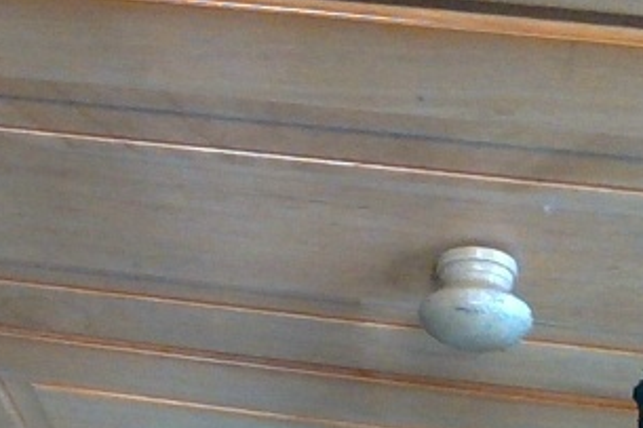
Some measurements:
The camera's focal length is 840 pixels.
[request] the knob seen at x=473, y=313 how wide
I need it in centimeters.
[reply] 2.0 centimeters
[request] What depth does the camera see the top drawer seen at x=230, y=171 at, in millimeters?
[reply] 184 millimeters
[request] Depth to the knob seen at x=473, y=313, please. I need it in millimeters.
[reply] 180 millimeters
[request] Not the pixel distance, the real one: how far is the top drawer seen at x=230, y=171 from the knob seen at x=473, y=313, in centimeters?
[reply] 6.0 centimeters
